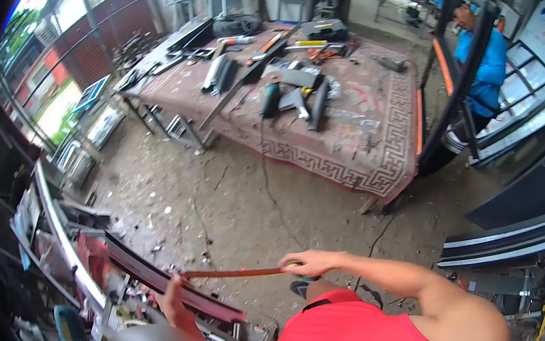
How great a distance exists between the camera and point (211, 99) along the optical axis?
1073 millimetres

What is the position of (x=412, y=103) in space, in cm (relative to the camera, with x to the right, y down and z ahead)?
(78.6, -38.9, 95.2)

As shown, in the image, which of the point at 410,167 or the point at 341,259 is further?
the point at 410,167

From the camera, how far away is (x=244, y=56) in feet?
4.245

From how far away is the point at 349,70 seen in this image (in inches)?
43.47

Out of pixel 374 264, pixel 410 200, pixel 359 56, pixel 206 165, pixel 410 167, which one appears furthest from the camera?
pixel 206 165

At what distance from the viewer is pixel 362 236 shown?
4.371 ft

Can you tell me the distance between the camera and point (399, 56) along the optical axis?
1.162 metres

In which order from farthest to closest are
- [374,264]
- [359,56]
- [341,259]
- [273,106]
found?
[359,56] > [273,106] > [341,259] > [374,264]

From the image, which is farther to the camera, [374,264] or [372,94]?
[372,94]

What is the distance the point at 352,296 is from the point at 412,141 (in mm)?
747

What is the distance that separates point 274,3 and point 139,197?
3042 mm

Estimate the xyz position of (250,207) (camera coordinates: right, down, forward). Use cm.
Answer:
(-17.1, 27.5, 155.8)

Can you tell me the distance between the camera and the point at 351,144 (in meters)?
0.847

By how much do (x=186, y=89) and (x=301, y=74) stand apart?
0.711 metres

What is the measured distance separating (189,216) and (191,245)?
231mm

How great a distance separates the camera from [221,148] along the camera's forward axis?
1831mm

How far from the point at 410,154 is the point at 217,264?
1369 mm

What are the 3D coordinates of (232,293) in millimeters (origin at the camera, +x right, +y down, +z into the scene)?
(-303, 853, 1270)

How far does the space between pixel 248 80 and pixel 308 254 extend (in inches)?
38.93

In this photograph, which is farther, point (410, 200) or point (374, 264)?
point (410, 200)

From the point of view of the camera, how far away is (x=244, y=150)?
1812 millimetres

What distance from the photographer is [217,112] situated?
1027 millimetres
